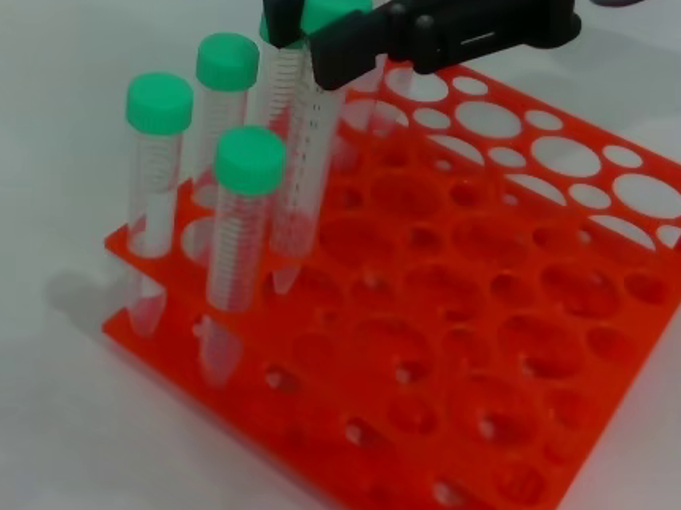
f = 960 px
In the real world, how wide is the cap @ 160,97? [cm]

It measures about 2.0 cm.

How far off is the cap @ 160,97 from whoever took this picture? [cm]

Estimated at 29.0 cm.

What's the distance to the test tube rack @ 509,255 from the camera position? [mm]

It's roughly 373 mm from the lens.

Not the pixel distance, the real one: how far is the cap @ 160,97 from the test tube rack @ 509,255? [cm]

About 16.2 cm, straight-line.

